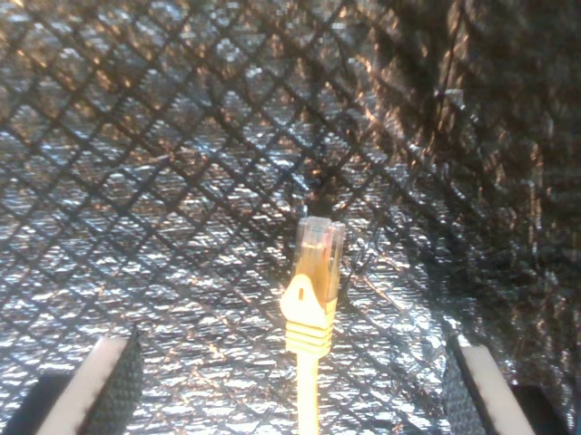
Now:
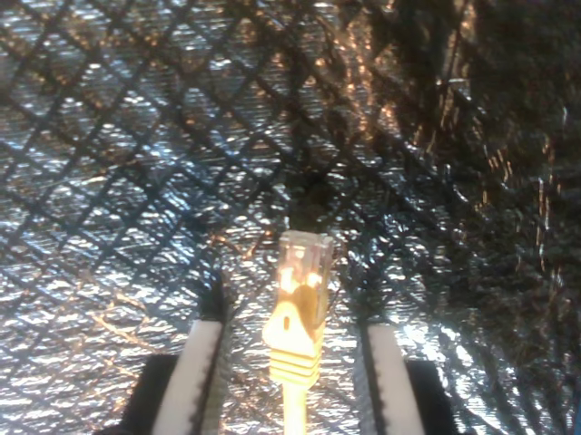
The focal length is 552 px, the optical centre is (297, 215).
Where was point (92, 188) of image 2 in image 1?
[142, 174]
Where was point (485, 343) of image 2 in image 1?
[484, 333]
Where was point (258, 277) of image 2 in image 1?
[279, 263]
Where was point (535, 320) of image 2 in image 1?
[531, 315]
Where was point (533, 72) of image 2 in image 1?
[518, 86]
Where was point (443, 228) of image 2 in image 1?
[443, 221]
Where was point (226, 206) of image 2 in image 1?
[253, 194]
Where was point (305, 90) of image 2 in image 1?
[323, 95]
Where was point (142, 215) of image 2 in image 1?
[182, 201]
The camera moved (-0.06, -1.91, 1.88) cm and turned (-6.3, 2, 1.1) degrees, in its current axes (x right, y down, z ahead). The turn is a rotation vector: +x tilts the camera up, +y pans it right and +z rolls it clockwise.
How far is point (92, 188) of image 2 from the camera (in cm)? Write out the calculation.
In image 1: (142, 174)
Lens distortion: small
Without the rotation = (142, 174) rotated by (6.3, -2, -1.1) degrees = (117, 115)
Parallax in y = 115 - 188 = -73 px
Pixels from centre = 115 - 215 = -100 px
Depth = (focal length * move down - pixels from centre * move ahead) / parallax = (552 * (-1.91) - (-100) * 1.88) / (-73) = (-1054.32 - (-188)) / (-73) = -866.32 / (-73) = 11.9 cm
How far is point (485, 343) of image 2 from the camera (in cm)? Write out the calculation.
In image 1: (484, 333)
Lens distortion: small
Without the rotation = (484, 333) rotated by (6.3, -2, -1.1) degrees = (461, 266)
Parallax in y = 266 - 343 = -77 px
Pixels from centre = 266 - 215 = 51 px
Depth = (focal length * move down - pixels from centre * move ahead) / parallax = (552 * (-1.91) - 51 * 1.88) / (-77) = (-1054.32 - 95.88) / (-77) = -1150.2 / (-77) = 14.9 cm
